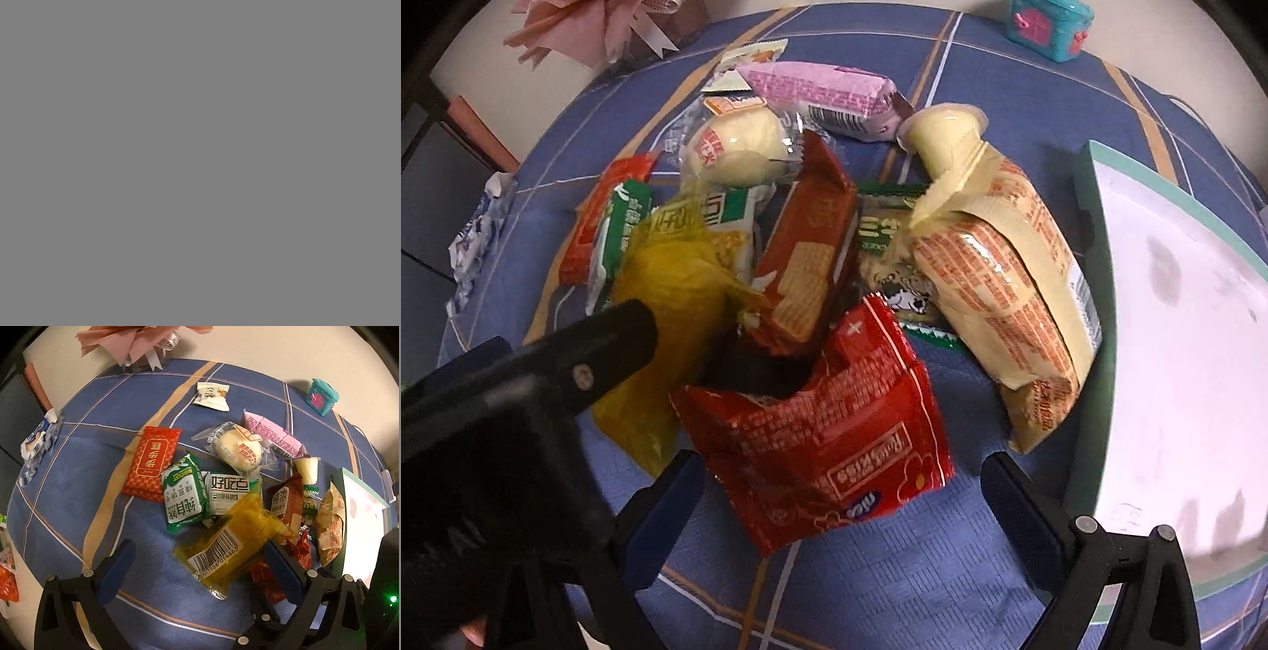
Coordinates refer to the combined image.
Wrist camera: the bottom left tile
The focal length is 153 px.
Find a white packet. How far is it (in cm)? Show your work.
Pixel: (227, 493)
Edge pixels: (226, 474), (226, 512)
Apparent size = 512 − 474 = 38 px
Real size ≈ 4.1 cm
Distance = focal length × real size / apparent size = 153 × 4.1 / 38 = 16.5 cm
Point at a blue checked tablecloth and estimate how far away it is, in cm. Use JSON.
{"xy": [100, 480], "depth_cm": 18.5}
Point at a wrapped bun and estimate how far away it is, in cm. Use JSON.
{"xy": [240, 448], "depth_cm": 15.3}
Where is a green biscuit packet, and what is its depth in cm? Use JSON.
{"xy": [184, 495], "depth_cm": 14.5}
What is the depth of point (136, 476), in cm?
17.7
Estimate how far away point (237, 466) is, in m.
0.16
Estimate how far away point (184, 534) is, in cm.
16.4
